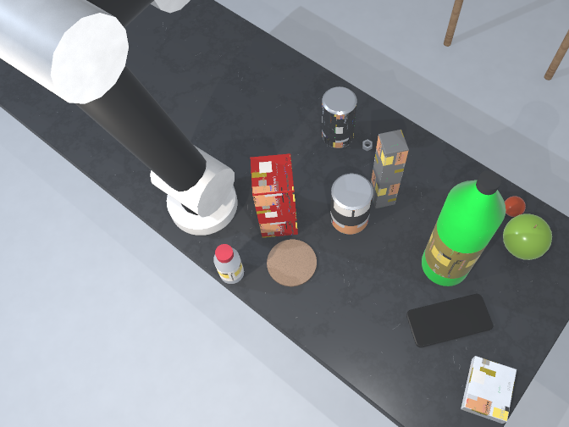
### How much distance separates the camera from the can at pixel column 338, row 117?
1.069 m

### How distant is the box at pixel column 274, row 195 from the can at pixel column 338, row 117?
0.231 m

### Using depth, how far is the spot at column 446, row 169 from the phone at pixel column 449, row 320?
0.316 m

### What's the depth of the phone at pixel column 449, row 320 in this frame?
0.986 m

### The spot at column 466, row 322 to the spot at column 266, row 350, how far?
0.765 m

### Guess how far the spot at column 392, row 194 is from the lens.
1.061 m

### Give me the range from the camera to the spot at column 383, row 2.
2.200 m

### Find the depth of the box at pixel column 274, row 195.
0.940 m

